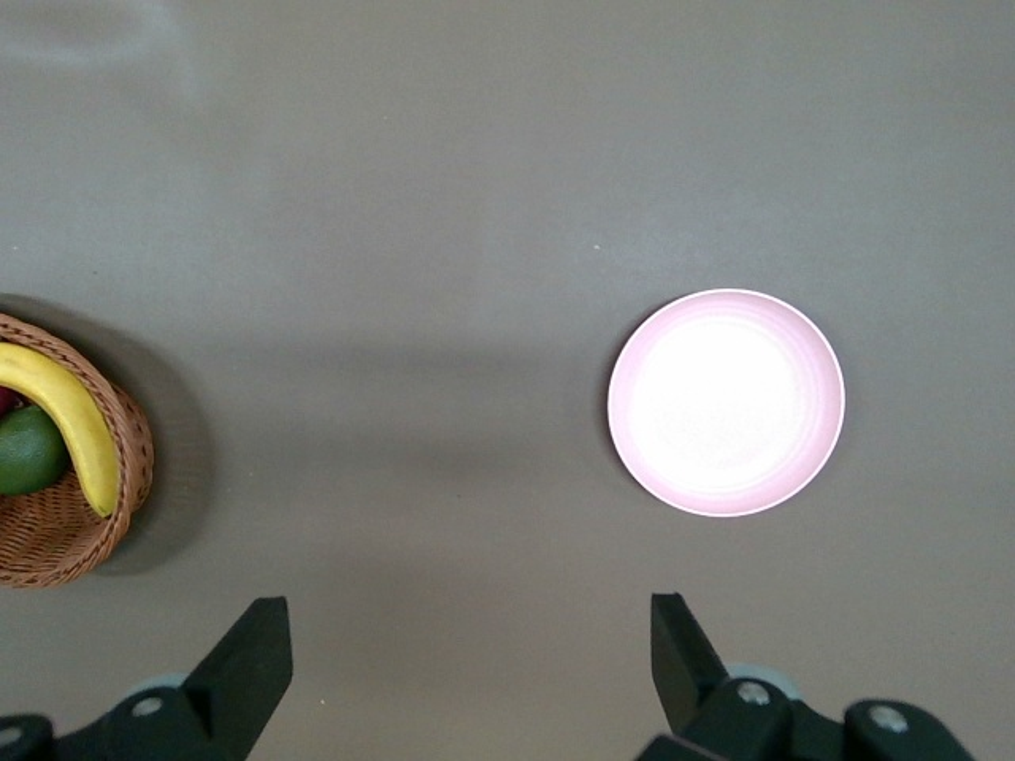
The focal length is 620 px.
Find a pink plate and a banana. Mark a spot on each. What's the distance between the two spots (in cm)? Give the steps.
Pink plate: pixel (727, 392), depth ~ 53.9 cm
Banana: pixel (29, 371), depth ~ 53.2 cm
Gap in the image plane ~ 61.2 cm
Depth gap = 53.9 - 53.2 = 0.7 cm
Distance = sqrt(gap in the image plane**2 + depth gap**2) = sqrt(61.2**2 + 0.7**2) = 61.2 cm
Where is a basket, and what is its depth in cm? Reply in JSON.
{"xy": [54, 538], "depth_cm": 60.1}
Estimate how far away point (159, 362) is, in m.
0.60
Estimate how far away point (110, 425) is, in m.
0.54
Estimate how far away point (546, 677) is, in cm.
59.9
